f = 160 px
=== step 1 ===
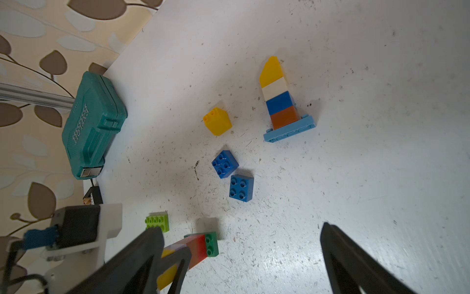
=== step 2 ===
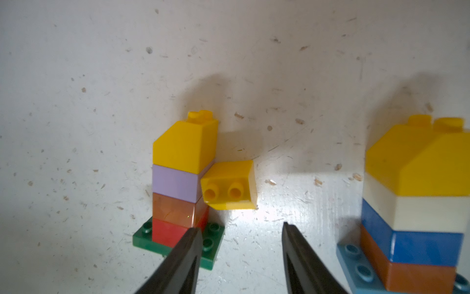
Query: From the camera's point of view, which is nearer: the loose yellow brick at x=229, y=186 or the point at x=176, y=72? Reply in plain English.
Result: Going with the loose yellow brick at x=229, y=186.
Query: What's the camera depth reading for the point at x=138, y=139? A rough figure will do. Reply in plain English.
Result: I'd say 14 centimeters.
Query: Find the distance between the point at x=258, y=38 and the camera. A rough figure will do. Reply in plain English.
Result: The camera is 11 centimeters from the point at x=258, y=38.
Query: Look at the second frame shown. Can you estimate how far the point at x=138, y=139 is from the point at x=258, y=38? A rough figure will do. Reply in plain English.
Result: About 12 centimeters, straight-line.
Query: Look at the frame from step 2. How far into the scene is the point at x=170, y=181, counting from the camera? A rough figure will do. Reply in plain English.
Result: It's roughly 11 centimeters from the lens.
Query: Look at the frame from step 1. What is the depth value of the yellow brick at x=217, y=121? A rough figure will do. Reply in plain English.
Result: That's 27 centimeters.
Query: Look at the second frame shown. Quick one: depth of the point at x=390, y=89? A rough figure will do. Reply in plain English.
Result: 11 centimeters or so.
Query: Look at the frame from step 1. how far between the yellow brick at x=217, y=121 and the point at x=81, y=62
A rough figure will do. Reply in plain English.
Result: 53 centimeters or so.
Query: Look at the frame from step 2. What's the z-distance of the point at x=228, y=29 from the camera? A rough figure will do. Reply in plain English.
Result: 11 centimeters.
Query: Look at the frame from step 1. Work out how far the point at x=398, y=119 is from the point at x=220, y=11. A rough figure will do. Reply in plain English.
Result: 33 centimeters or so.
